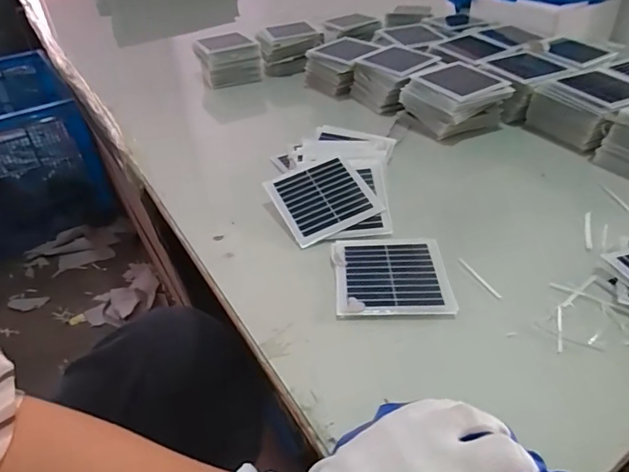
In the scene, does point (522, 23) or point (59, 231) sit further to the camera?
point (59, 231)

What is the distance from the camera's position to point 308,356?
1.110 ft

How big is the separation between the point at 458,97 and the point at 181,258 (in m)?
0.451

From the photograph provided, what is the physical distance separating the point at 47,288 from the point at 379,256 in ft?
4.989

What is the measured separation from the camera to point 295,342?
1.145ft

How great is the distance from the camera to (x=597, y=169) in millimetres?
534

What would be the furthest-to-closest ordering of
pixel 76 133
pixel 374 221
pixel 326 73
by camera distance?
1. pixel 76 133
2. pixel 326 73
3. pixel 374 221

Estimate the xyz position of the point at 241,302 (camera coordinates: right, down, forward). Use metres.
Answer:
(-0.062, 0.057, 0.387)

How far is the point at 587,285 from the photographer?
382 mm

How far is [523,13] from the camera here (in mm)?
789

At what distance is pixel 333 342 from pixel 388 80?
1.439ft

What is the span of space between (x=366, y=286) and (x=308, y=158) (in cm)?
19.1

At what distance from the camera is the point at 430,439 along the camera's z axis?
0.230 meters

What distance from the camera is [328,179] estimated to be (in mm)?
488

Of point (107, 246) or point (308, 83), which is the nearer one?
point (308, 83)

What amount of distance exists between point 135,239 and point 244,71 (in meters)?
1.079

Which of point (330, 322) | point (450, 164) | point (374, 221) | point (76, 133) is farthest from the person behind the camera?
point (76, 133)

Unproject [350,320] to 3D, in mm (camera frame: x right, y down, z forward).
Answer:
(29, 68, 363)

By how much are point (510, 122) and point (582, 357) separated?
403 millimetres

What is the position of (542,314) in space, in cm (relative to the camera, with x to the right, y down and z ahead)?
(18.0, 6.2, 35.9)

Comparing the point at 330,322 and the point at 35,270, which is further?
the point at 35,270

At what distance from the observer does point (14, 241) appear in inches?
66.56

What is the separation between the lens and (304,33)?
2.686 ft
